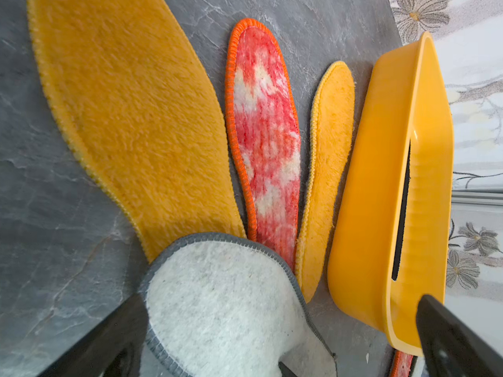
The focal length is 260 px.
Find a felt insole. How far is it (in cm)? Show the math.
Pixel: (127, 88)
Opposite edges: (60, 128), (199, 61)
Apparent span = √((199 − 60)² + (128 − 61)²) = 154 px
Actual span ≈ 7.6 cm
Distance from the camera = focal length × actual span / apparent span = 260 × 7.6 / 154 = 12.8 cm
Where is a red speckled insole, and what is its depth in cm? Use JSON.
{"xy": [260, 110], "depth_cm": 19.4}
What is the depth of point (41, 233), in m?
0.106
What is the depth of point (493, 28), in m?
0.454
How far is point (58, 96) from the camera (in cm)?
10.8
